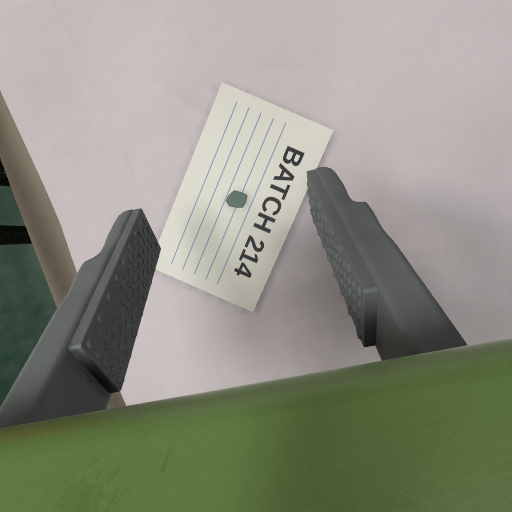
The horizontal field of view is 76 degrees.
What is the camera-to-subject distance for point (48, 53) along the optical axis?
21.0cm

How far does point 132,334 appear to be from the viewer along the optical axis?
0.106 meters

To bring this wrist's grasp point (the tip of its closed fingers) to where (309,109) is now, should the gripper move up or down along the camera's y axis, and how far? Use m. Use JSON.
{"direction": "up", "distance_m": 0.070}

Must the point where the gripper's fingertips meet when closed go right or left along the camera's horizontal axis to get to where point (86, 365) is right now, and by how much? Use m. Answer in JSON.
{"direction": "left", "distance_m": 0.032}

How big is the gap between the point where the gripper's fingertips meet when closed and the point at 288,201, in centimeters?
7.4

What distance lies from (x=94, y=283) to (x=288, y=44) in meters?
0.187

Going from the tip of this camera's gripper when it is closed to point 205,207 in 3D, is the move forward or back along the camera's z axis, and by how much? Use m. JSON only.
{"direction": "forward", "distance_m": 0.068}

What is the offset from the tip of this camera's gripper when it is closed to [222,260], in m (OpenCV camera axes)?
(-0.010, 0.025, 0.071)

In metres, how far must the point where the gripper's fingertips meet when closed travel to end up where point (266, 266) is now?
0.078

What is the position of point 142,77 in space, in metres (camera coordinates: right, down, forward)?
(-0.073, -0.114, 0.208)

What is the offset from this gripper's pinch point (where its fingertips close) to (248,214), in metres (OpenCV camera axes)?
(0.007, -0.004, 0.067)

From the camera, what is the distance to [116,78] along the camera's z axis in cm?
20.9

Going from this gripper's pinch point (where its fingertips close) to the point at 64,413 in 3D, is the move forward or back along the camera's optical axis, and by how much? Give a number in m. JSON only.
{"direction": "back", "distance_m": 0.070}

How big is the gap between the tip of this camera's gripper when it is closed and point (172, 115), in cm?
10.3

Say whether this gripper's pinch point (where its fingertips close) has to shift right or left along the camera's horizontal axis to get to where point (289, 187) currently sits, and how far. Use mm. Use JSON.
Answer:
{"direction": "right", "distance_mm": 33}

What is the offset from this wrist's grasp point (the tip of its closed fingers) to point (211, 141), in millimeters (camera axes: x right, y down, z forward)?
(-16, -50, 64)

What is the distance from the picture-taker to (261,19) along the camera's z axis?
0.202 metres

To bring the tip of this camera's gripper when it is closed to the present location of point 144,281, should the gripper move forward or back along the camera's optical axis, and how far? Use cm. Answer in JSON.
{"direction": "back", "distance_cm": 2.2}

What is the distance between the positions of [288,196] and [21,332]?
3.835 ft

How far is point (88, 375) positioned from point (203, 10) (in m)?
0.219
